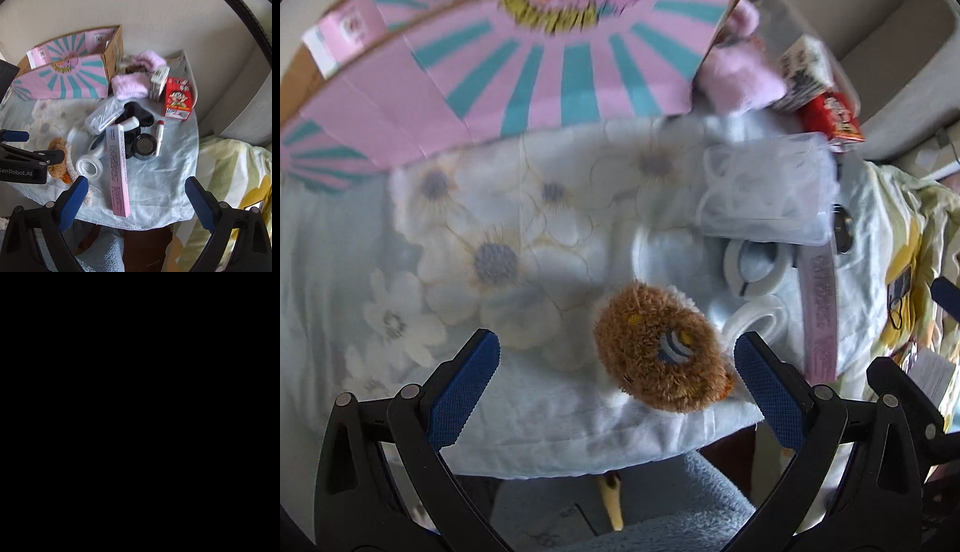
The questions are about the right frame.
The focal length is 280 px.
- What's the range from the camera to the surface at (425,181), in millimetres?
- 121 millimetres
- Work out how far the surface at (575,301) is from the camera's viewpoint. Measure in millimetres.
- 126 millimetres
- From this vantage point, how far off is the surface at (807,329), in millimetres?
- 129 millimetres
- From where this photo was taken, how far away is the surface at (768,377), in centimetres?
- 7.7 centimetres
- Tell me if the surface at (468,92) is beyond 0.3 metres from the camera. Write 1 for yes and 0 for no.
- 0
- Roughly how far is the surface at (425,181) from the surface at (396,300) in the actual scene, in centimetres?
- 6.7 centimetres
